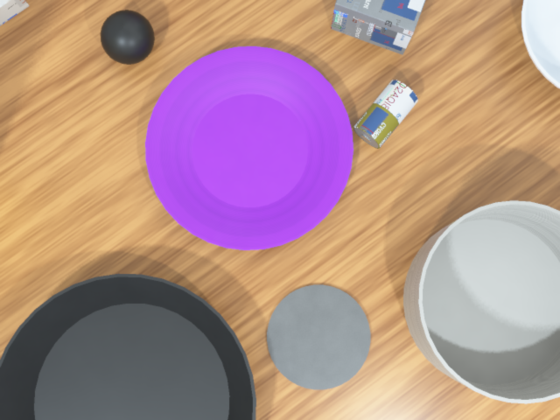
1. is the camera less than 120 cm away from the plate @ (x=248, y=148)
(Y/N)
Y
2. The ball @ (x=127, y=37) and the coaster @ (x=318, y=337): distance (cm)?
34.0
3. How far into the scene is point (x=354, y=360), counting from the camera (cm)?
70.2
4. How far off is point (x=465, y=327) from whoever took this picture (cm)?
70.6
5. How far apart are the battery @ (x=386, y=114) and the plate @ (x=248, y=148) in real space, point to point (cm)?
13.9
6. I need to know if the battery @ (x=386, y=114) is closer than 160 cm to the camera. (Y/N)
Y
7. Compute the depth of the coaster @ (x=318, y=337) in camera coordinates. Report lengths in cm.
70.5
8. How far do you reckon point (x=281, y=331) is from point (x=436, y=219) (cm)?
18.8
